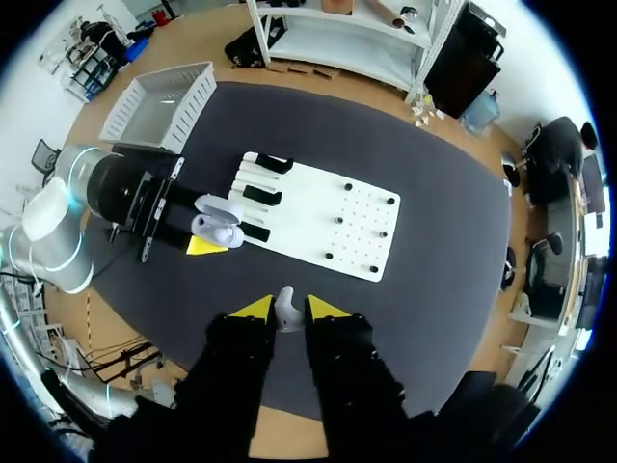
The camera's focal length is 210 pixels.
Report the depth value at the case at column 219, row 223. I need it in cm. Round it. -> It's roughly 18 centimeters from the lens.
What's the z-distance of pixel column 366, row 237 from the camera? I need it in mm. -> Approximately 327 millimeters.
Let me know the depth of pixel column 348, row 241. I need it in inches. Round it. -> Estimated at 13 inches.
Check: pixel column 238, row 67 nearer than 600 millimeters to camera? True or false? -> False
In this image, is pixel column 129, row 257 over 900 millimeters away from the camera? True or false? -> False
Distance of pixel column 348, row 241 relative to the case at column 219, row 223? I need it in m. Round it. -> Around 0.22 meters, point to point.
